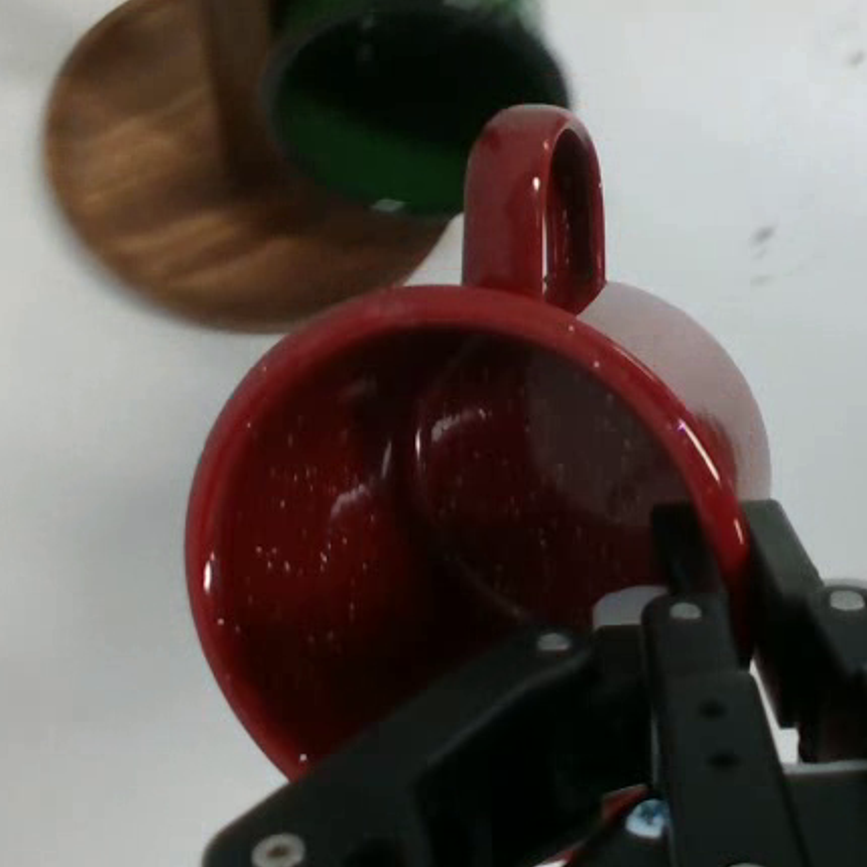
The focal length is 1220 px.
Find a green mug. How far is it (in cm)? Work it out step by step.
Pixel: (406, 47)
Opposite edges: (263, 81), (563, 81)
Apparent size = 563 - 263 = 300 px
Real size ≈ 8.3 cm
Depth = focal length · real size / apparent size = 1220 · 8.3 / 300 = 33.8 cm
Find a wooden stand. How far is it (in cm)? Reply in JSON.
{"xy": [172, 184], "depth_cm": 42.0}
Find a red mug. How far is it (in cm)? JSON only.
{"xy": [436, 470], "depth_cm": 25.7}
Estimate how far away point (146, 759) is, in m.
0.38
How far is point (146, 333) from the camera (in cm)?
41.9
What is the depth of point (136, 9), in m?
0.44
